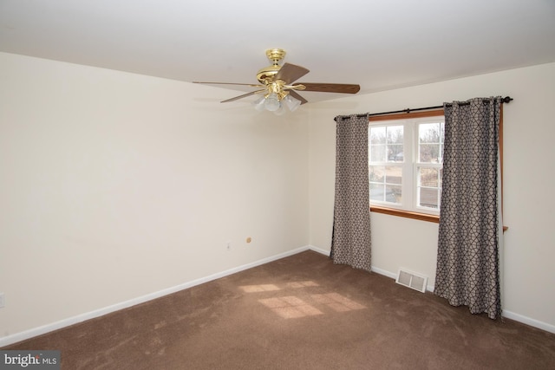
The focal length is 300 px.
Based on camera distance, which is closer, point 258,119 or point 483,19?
point 483,19

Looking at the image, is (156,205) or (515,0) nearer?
(515,0)

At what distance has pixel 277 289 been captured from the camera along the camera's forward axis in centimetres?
340

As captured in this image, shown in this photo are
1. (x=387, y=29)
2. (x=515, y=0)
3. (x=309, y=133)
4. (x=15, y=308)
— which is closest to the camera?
(x=515, y=0)

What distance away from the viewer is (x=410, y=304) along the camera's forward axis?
10.1ft

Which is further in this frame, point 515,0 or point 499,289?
point 499,289

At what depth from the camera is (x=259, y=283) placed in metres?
3.56

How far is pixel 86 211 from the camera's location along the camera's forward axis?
2.75 meters

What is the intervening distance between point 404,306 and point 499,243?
1066mm

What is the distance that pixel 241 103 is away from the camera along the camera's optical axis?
3748mm

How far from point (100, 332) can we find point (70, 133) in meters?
1.75

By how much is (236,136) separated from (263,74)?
5.91ft

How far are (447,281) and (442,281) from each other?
0.04 m

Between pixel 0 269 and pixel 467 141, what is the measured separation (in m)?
4.23

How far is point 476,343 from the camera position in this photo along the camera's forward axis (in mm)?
2428

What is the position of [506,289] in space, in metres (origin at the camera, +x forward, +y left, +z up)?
(2.84, -2.16, -0.99)

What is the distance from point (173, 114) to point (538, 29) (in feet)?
10.0

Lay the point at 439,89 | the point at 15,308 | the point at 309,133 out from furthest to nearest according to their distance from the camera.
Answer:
1. the point at 309,133
2. the point at 439,89
3. the point at 15,308

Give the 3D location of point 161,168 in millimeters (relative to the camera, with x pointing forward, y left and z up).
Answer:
(3166, 1222, 174)

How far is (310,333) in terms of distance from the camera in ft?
8.50

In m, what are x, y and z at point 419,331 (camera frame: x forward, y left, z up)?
(2.60, -1.23, -1.27)

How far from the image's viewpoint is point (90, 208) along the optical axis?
109 inches

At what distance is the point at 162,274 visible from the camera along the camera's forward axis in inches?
129
